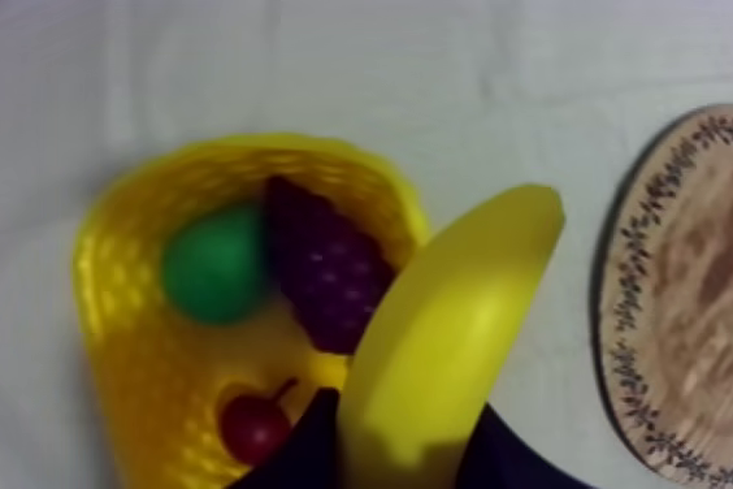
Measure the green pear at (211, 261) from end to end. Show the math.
True span ~ 6.5 cm
Opposite edges: (208, 216), (216, 323)
Span in the image = sqrt((216 - 208)**2 + (323 - 216)**2) = 107 px
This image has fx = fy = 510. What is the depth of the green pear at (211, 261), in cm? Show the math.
Depth = focal length * true span / span in the image = 510 * 6.5 / 107 = 31.0 cm
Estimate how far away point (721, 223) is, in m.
0.327
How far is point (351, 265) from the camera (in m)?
0.289
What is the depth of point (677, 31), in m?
0.326
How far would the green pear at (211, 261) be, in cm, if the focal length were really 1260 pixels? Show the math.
Depth = focal length * true span / span in the image = 1260 * 6.5 / 107 = 76.5 cm
